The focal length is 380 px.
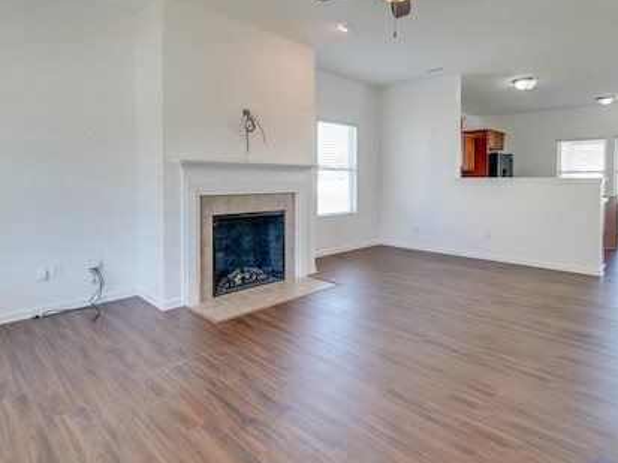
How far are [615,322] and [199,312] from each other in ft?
11.4

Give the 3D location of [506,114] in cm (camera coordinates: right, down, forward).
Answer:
(480, -286, 867)

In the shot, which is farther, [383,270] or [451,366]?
[383,270]

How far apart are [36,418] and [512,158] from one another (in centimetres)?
863

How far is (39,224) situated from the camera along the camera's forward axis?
3.31 m

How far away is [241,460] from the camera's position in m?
1.74

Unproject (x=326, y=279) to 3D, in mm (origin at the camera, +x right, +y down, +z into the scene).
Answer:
(224, 522, 4500)

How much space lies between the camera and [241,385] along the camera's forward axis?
7.55ft

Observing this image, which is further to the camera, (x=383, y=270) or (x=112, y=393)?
(x=383, y=270)

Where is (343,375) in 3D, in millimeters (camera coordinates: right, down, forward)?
(217, 846, 2401)

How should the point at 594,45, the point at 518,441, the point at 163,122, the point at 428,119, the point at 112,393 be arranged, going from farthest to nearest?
the point at 428,119 > the point at 594,45 > the point at 163,122 > the point at 112,393 > the point at 518,441

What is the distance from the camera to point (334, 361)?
2569 mm

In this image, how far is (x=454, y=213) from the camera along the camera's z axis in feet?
18.8

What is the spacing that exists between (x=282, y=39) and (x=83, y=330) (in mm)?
3404

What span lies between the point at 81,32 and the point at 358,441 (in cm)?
387

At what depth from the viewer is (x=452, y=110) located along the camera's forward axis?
215 inches

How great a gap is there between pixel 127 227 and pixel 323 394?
262cm

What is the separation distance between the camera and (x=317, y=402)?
84.1 inches

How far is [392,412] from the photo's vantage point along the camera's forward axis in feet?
6.66

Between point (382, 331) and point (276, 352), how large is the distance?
0.86m

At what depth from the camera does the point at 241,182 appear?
3.89 m

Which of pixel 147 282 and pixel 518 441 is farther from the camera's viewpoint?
pixel 147 282

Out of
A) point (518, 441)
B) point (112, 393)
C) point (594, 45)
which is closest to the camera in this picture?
point (518, 441)
